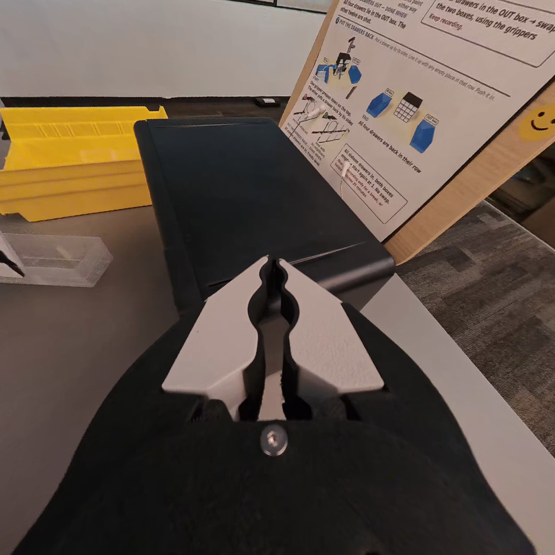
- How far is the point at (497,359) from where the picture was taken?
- 1.203 m from the camera.
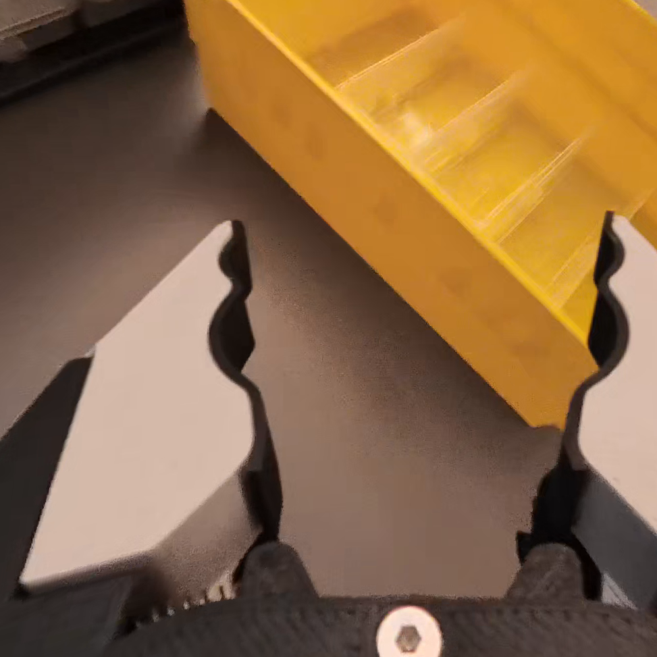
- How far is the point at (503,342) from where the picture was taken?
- 0.242 m from the camera.
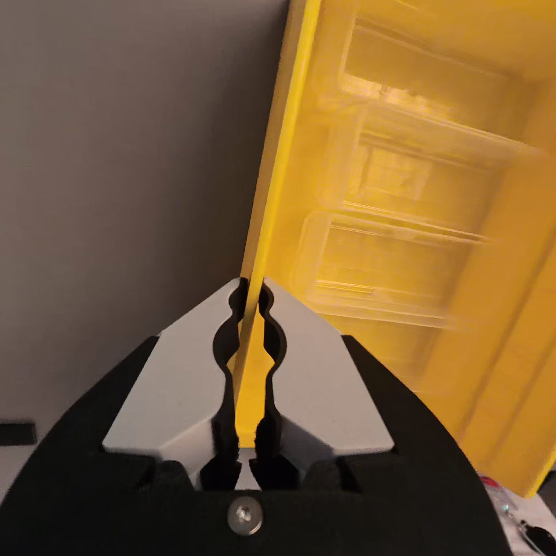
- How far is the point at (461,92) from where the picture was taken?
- 0.217 m from the camera.
